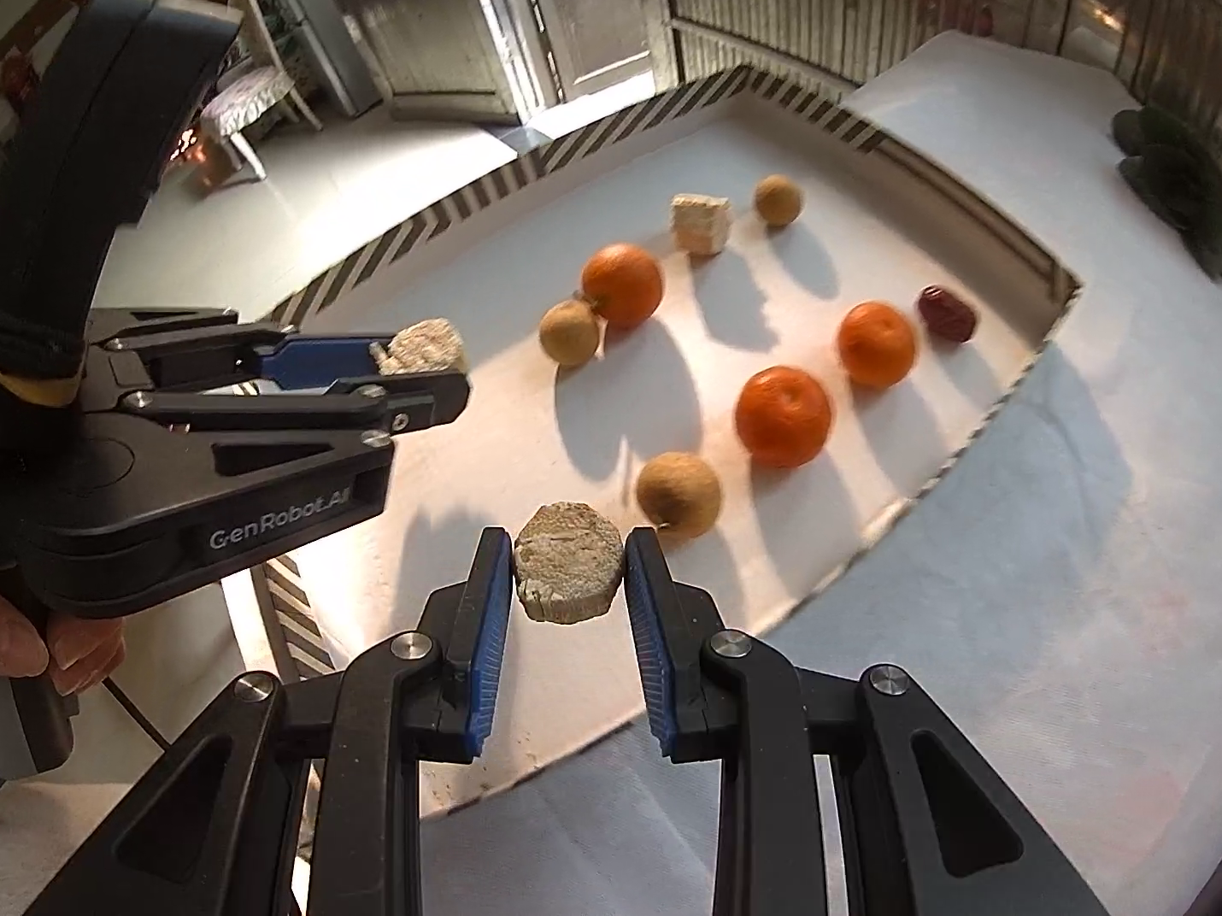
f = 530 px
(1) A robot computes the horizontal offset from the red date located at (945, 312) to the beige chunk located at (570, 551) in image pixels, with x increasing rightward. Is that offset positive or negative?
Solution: negative
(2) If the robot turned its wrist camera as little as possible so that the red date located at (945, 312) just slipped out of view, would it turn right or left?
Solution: left
